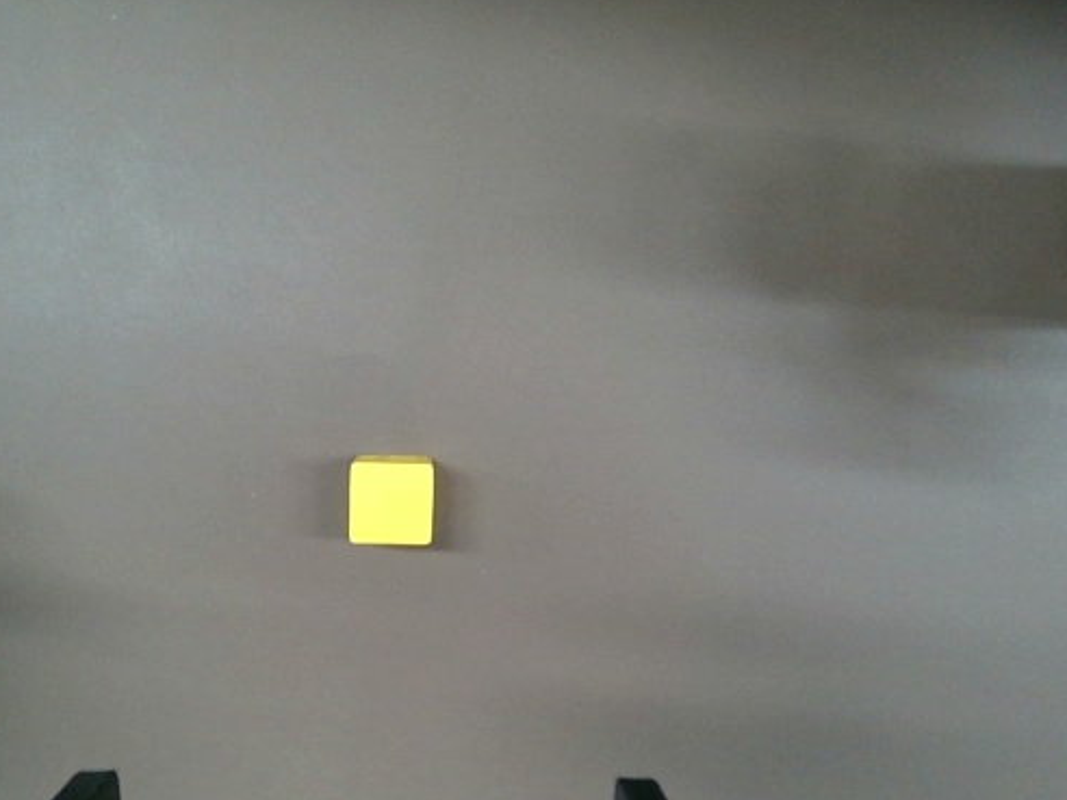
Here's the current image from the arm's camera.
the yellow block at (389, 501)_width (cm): 5
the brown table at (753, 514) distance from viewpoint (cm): 54
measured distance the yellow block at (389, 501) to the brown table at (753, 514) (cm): 24
